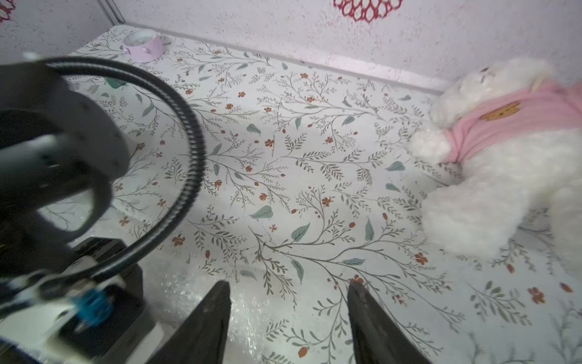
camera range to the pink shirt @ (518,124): 0.261 meters
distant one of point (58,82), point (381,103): Point (381,103)
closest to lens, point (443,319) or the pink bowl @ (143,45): Point (443,319)
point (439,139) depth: 0.317 meters
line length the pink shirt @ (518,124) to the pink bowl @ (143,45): 0.712 meters
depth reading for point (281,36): 0.504 meters
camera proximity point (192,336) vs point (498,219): Point (192,336)
